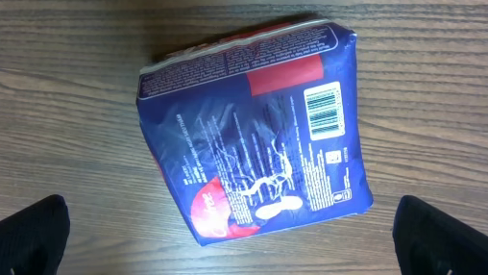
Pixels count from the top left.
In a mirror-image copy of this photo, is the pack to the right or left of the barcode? right
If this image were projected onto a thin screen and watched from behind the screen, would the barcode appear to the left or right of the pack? left
